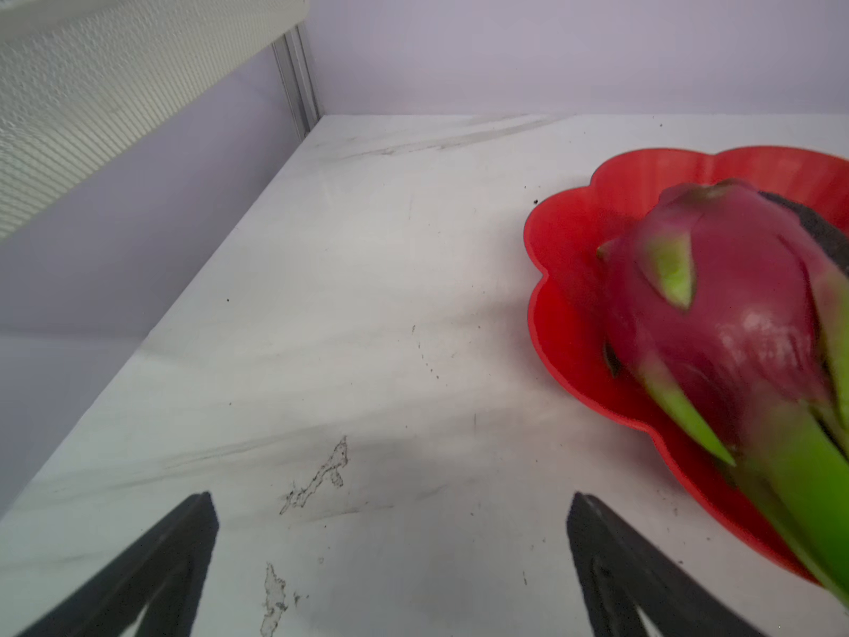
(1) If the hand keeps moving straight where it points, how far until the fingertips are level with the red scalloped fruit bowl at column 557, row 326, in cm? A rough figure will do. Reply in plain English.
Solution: For the fingertips to be even with the red scalloped fruit bowl at column 557, row 326, the arm must advance 10 centimeters.
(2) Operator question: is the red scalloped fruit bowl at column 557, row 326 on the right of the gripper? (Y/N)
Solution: Y.
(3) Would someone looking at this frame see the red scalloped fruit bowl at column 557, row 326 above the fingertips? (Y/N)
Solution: Y.
